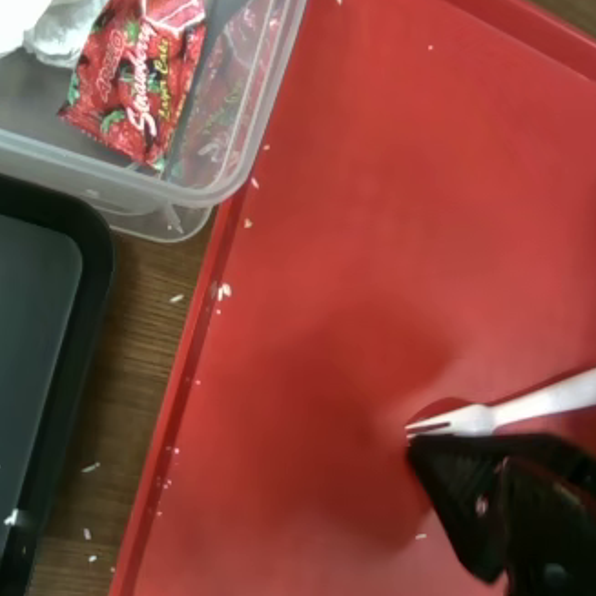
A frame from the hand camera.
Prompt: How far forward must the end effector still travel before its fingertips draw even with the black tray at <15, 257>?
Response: It's 17.4 cm.

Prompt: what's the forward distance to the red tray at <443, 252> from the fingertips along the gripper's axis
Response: About 23.9 cm, forward only.

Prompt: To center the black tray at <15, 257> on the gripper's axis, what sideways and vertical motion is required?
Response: The alignment correction needed for the black tray at <15, 257> in the gripper's own frame is 8.9 cm left and 3.6 cm down.

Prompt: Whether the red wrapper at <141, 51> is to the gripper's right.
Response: No.

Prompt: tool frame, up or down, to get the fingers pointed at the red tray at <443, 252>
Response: To aim directly at the red tray at <443, 252>, the end effector must shift, in its own frame, down.

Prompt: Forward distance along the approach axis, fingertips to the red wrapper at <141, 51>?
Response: Something like 22.0 cm.

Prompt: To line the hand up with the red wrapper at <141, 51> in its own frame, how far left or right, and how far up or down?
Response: It's 3.3 cm left and 4.7 cm up in the gripper's frame.

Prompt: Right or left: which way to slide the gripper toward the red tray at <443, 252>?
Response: I'd say right.

